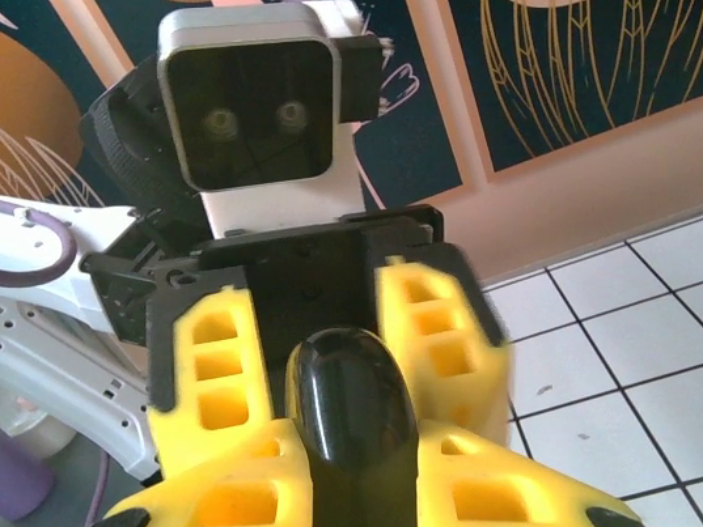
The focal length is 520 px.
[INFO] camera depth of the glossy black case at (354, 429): 80 millimeters
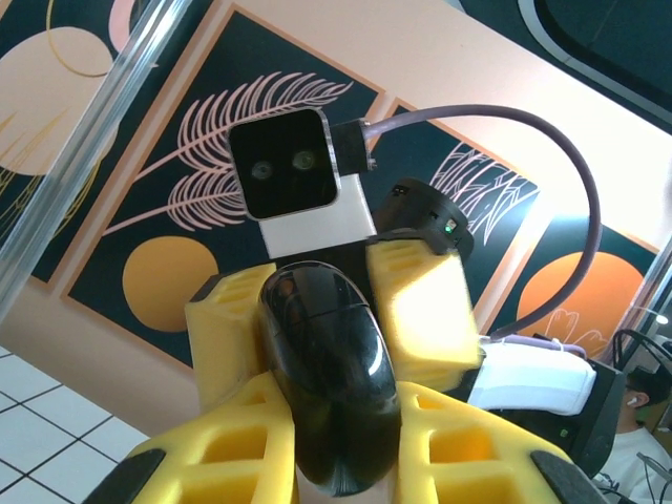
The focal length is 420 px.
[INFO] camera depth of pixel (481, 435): 68 millimeters
